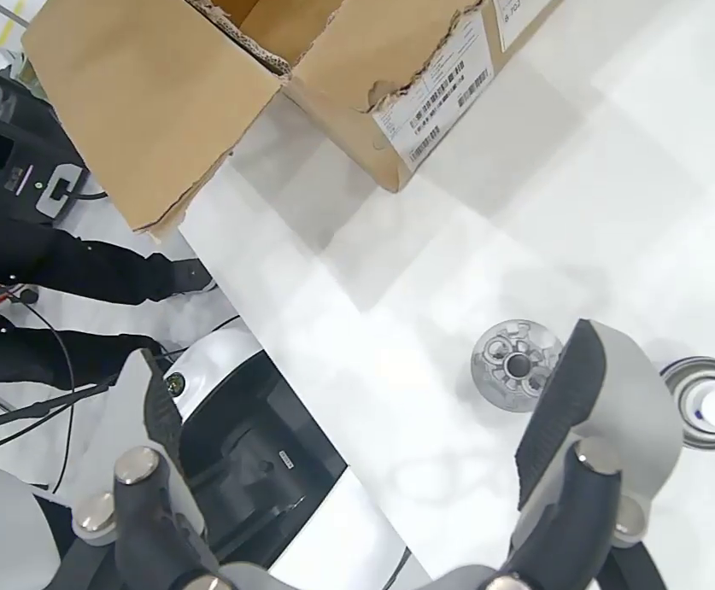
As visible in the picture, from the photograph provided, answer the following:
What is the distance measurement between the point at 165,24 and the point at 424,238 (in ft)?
0.797

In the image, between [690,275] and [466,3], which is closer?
[466,3]

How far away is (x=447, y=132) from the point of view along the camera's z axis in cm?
35.7

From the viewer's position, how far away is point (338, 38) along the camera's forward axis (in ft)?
0.757

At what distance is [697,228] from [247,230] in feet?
1.291

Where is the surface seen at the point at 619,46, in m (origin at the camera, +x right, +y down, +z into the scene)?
(0.198, -0.187, 0.303)

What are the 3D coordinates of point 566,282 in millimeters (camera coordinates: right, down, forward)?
(152, -6, 298)

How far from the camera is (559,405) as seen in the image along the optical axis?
9.2cm

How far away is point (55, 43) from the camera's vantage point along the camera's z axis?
35.2 centimetres

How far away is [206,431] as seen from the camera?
0.791m

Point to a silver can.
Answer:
[706,405]

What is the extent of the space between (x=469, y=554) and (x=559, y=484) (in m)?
0.282

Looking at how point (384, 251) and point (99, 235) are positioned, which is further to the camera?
point (99, 235)

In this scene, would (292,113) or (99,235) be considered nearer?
(292,113)

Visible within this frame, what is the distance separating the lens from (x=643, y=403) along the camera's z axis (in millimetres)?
83

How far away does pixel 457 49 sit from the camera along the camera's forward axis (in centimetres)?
28.1

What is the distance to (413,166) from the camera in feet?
1.167

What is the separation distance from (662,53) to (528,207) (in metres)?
0.147
